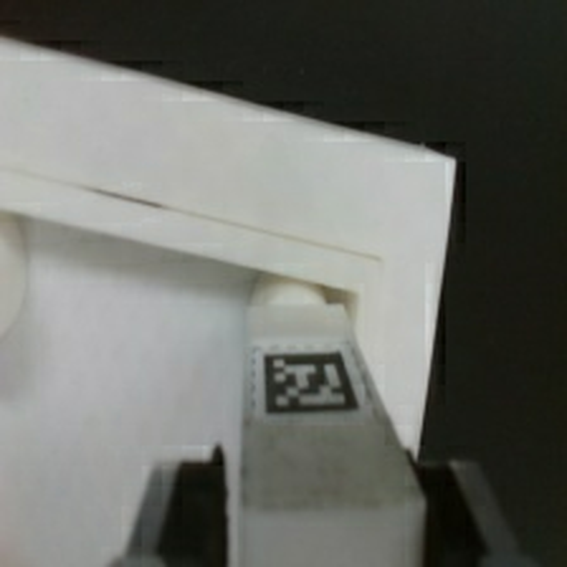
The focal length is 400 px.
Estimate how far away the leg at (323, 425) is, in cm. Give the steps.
Physical span ≈ 2.7 cm
Endpoints: (244, 425), (391, 425)
Span in the image = 391 - 244 = 147 px
Depth = focal length · physical span / span in the image = 400 · 2.7 / 147 = 7.3 cm
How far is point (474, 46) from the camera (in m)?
0.147
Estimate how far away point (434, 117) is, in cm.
15.0
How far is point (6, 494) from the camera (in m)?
0.161
